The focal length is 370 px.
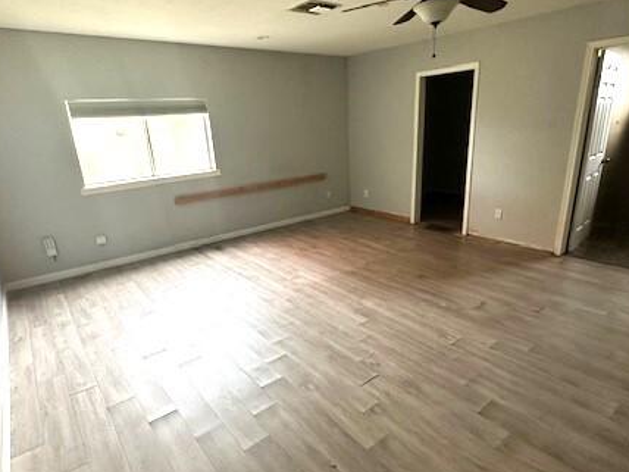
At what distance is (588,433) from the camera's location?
1.80 meters

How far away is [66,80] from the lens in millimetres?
3705

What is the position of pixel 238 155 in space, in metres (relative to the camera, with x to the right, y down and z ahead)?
(-1.03, -1.09, 5.04)

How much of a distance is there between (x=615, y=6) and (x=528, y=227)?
2143 millimetres

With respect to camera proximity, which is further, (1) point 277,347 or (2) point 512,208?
(2) point 512,208

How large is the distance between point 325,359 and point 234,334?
79 centimetres

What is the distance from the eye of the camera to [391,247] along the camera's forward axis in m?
4.52

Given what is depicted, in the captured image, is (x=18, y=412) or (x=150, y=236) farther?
(x=150, y=236)

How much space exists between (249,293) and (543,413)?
2462 mm

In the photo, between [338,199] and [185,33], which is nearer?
[185,33]

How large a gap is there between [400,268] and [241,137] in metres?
2.78

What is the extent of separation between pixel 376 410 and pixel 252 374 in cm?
84

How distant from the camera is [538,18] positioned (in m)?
3.76

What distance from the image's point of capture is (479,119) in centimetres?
443

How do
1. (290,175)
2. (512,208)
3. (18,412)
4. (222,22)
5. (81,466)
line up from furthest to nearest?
(290,175)
(512,208)
(222,22)
(18,412)
(81,466)

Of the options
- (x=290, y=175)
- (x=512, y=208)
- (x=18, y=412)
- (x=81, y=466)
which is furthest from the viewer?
(x=290, y=175)

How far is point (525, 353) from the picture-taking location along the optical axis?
2.42 m

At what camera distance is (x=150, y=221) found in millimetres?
4484

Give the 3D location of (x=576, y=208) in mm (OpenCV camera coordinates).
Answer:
(2819, -294, 3937)

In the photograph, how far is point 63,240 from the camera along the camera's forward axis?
3.92m

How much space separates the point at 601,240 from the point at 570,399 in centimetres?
327

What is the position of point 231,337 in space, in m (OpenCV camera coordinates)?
(-0.63, 0.78, 2.79)

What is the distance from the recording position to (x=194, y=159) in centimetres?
479
